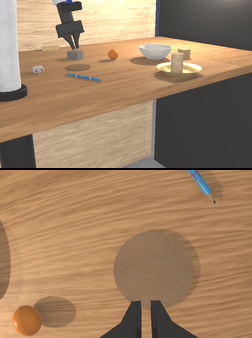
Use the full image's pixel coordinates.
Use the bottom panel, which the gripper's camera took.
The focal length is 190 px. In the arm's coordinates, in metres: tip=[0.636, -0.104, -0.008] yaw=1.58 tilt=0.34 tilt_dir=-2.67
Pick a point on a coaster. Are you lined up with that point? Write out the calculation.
Coaster: pixel (153, 269)
Spot straight below the gripper: (154, 285)
Gap right in the picture: about -0.001 m
Gap up in the picture: about 0.017 m
Picture right, in the arm's axes = (cos(yaw), sin(yaw)) = (cos(1.58), sin(1.58)) = (-0.009, 1.000)
Picture up, in the arm's axes = (-sin(yaw), cos(yaw)) = (-1.000, -0.009)
Move = gap right * picture right + gap up * picture up = -0.001 * (-0.009, 1.000) + 0.017 * (-1.000, -0.009) = (-0.017, -0.001) m
New position = tip + move = (0.636, -0.104) + (-0.017, -0.001) = (0.619, -0.105) m
Distance to move = sqrt((-0.017)^2 + (-0.001)^2) = 0.017 m
Lined up (within 0.02 m)? 0.017 < 0.02, so yes
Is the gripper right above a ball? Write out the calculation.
Ball: pixel (27, 320)
Spot straight below the gripper: (154, 285)
Gap right in the picture: about -0.157 m
Gap up in the picture: about -0.044 m
Picture right, in the arm's axes = (cos(yaw), sin(yaw)) = (cos(1.58), sin(1.58)) = (-0.009, 1.000)
Picture up, in the arm's axes = (-sin(yaw), cos(yaw)) = (-1.000, -0.009)
Move = gap right * picture right + gap up * picture up = -0.157 * (-0.009, 1.000) + (-0.044) * (-1.000, -0.009) = (0.045, -0.157) m
New position = tip + move = (0.636, -0.104) + (0.045, -0.157) = (0.681, -0.261) m
Distance to move = sqrt(0.045^2 + (-0.157)^2) = 0.163 m
Lined up (within 0.02 m)? 0.163 >= 0.02, so no
